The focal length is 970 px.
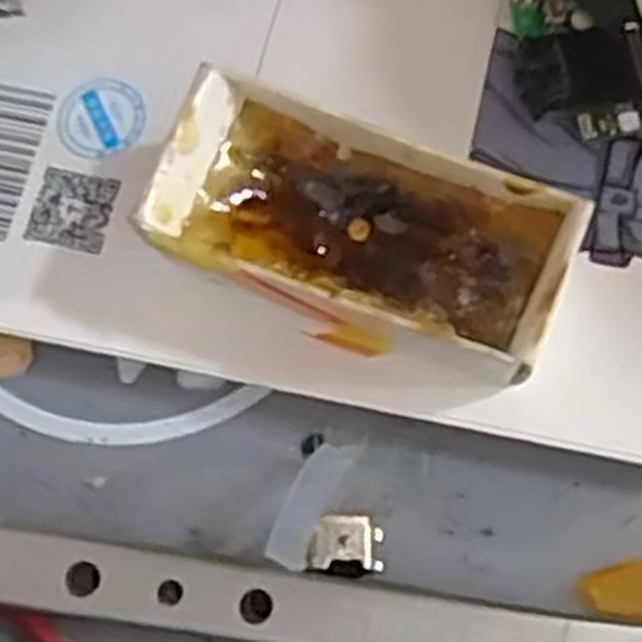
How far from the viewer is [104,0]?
0.142 m

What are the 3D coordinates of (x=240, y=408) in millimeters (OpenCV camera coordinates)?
(-10, 12, 133)

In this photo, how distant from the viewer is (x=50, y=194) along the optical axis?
133mm

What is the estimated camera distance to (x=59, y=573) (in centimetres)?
12.0

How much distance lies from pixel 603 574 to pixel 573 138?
5.7 centimetres

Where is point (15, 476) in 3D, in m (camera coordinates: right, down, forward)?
(-0.039, 0.020, 0.135)

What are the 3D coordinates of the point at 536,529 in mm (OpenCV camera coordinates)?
(28, 27, 124)

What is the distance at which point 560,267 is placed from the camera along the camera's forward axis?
104 millimetres

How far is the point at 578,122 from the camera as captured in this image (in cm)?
12.4

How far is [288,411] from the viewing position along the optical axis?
0.133 meters

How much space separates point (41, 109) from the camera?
0.137 metres

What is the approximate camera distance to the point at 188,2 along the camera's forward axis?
140 millimetres

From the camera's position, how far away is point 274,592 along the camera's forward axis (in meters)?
0.118

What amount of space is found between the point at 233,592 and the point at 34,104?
0.230 ft

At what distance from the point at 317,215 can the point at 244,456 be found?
0.035 m
